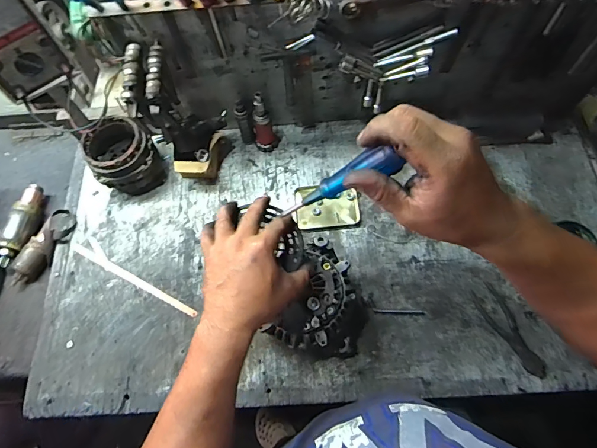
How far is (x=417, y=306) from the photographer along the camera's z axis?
717mm

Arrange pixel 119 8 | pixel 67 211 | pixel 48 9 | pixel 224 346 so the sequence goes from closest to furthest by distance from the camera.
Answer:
pixel 224 346, pixel 119 8, pixel 67 211, pixel 48 9

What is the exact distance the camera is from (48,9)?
0.935 m

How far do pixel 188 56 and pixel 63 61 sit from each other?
20.1cm

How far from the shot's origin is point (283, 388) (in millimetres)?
671

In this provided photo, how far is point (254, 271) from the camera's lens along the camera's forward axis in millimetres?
430

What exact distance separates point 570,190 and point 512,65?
286 mm

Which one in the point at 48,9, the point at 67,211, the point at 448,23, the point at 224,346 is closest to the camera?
the point at 224,346

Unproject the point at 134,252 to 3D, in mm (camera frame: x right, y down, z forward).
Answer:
(-334, 59, 793)

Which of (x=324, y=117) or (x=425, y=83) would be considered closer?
(x=425, y=83)

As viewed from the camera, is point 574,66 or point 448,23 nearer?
point 448,23

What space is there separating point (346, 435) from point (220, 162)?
62.0 cm

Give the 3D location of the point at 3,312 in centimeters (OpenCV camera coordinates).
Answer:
(-59.8, 17.8, 78.9)

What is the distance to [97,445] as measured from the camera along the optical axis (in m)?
1.408

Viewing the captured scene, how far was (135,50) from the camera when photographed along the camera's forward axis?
655 millimetres

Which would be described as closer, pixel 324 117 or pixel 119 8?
pixel 119 8

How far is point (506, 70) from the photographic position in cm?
73.9

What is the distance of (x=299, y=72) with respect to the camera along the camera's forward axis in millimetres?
744

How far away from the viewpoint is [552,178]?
2.660 ft

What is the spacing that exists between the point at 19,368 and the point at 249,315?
596 mm

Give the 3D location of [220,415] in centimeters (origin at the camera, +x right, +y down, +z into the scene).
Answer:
(-8.1, 20.0, 40.7)

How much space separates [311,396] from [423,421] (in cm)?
30.2

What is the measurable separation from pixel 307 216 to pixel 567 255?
51.0 centimetres
